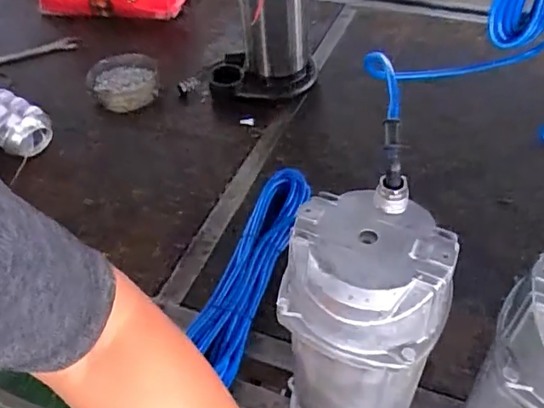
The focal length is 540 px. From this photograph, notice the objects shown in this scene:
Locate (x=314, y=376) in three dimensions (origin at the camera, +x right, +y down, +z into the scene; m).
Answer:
(0.036, 0.149, 0.464)

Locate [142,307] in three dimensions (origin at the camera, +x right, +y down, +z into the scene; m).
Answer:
(-0.095, 0.075, 0.390)

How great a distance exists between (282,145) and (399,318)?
730 millimetres

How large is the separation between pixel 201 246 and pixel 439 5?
83.8 cm

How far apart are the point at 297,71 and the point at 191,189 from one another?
0.998 feet

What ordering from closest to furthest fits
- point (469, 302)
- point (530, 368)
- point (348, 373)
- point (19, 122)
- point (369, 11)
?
1. point (530, 368)
2. point (348, 373)
3. point (469, 302)
4. point (19, 122)
5. point (369, 11)

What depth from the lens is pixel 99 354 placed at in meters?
0.376

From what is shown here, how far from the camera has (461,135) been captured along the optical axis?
3.090 feet

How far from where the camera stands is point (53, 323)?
324 millimetres

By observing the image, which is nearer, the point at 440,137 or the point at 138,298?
the point at 138,298

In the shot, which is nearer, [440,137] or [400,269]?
[400,269]

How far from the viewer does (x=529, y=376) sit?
1.213ft

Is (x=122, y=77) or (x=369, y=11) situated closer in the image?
(x=122, y=77)

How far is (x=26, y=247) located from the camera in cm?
29.5

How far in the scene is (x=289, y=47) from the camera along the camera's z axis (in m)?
0.952

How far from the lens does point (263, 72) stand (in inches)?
41.17

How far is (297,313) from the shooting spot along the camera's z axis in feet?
1.379

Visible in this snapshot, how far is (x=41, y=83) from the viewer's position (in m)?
1.290

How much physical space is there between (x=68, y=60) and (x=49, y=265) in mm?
1130

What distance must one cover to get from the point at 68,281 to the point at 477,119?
0.796 metres

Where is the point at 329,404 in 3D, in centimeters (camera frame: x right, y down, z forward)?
(5.2, 18.1, 48.5)

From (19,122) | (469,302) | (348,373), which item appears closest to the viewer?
(348,373)

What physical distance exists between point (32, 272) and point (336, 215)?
22.2cm
